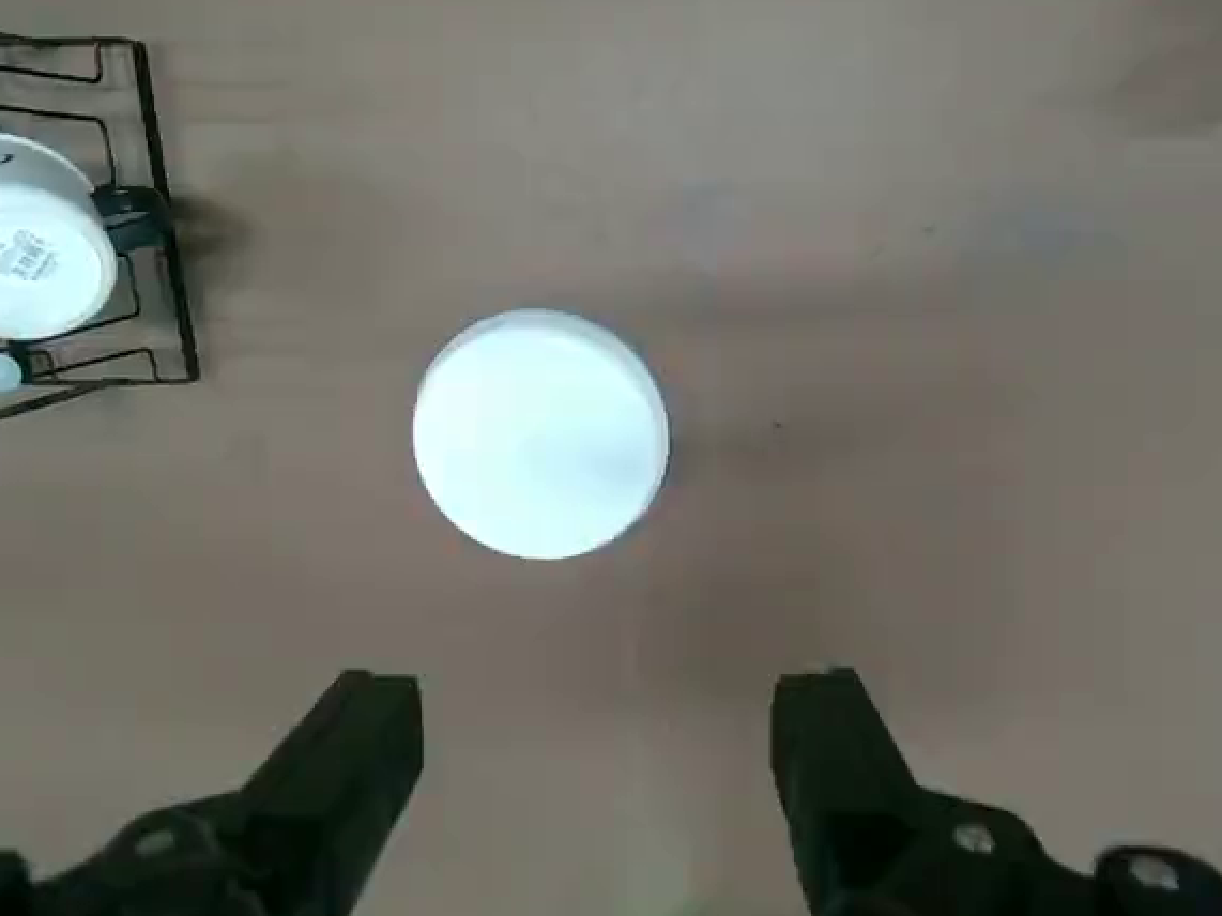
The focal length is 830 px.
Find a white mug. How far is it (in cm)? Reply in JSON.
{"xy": [37, 245], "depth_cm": 43.1}
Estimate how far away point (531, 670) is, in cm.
64.8
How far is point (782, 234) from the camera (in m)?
0.546
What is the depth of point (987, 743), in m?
0.646
